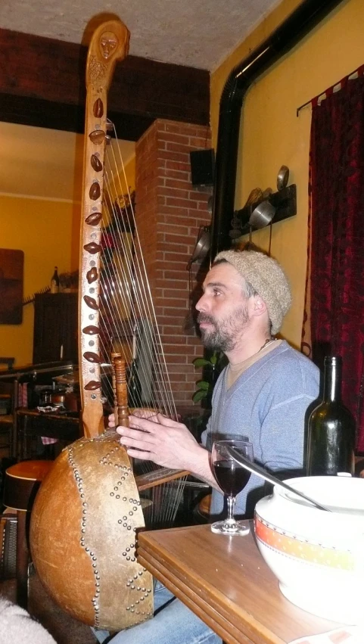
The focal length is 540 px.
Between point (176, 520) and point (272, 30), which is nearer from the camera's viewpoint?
point (176, 520)

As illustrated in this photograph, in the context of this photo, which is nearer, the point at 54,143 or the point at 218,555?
the point at 218,555

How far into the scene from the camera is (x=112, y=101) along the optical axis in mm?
3566

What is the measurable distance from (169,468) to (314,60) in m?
2.26

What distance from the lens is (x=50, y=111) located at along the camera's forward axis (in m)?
3.60

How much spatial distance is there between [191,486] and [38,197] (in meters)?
5.06

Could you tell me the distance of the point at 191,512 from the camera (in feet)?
8.03

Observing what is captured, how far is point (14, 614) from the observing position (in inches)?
50.2

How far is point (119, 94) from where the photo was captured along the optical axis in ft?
11.7

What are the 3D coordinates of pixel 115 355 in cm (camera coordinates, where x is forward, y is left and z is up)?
(125, 15, -8)

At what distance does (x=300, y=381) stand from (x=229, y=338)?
1.08ft

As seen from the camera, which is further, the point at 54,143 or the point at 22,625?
the point at 54,143

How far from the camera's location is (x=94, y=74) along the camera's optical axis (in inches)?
49.8

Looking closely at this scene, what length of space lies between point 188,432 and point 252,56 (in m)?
2.50

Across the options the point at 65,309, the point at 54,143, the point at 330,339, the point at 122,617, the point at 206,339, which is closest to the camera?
the point at 122,617

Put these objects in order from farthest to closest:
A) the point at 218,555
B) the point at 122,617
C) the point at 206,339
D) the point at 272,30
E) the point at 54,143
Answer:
the point at 54,143 → the point at 272,30 → the point at 206,339 → the point at 122,617 → the point at 218,555

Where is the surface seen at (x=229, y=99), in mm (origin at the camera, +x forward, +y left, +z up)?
(3332, -292, 1361)

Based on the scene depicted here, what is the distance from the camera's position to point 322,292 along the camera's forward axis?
7.90ft

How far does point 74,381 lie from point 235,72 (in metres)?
2.33

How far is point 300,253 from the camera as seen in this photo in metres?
2.80

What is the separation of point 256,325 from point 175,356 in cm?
209

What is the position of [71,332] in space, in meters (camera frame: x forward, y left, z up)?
(5.62, 1.14, -0.11)

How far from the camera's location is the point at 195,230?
3.82m
